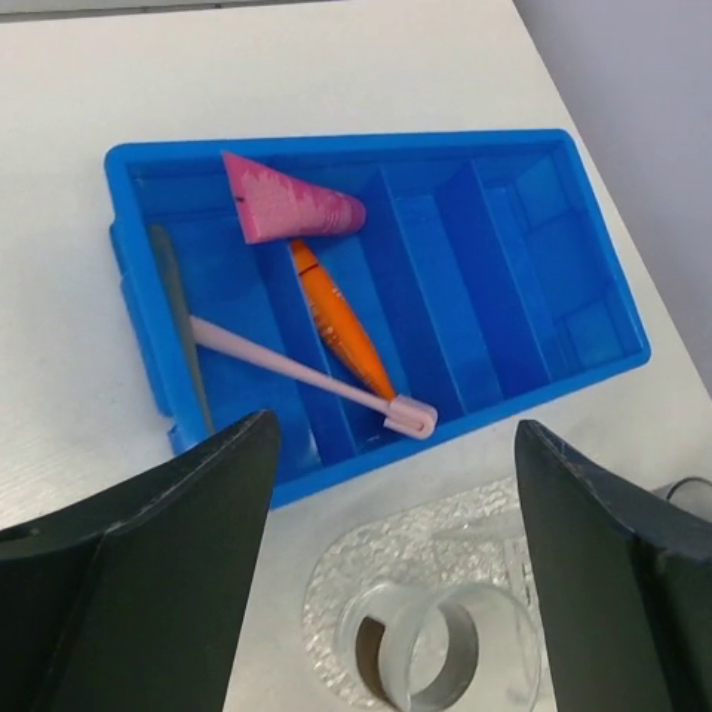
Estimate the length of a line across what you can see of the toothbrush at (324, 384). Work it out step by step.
Real size ≈ 15.2 cm
Edges: (194, 335), (435, 426)
Size in pixels = √((435 - 194)² + (426 - 335)²) = 258 px
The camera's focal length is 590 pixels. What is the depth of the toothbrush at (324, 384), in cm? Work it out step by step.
Distance = focal length · real size / size in pixels = 590 · 15.2 / 258 = 34.8 cm
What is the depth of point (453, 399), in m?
0.389
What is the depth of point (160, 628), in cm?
8.4
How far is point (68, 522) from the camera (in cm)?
7.9
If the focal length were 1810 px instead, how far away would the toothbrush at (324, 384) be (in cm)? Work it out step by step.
Distance = focal length · real size / size in pixels = 1810 · 15.2 / 258 = 106.6 cm
